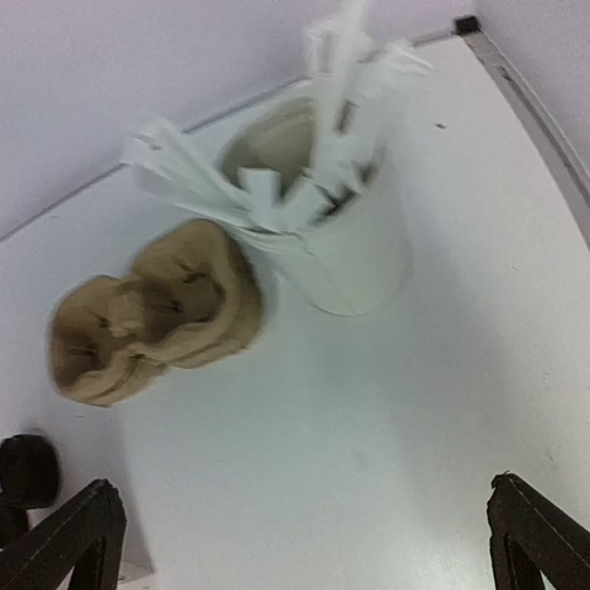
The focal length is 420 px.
how far is the white pot at (334, 246) off the gripper centerline, left or right? Give it in mm.
18 millimeters right
depth of the white pot at (334, 246)
1) 53 millimeters
2) 25 millimeters
3) 234 millimeters
4) 112 millimeters
3
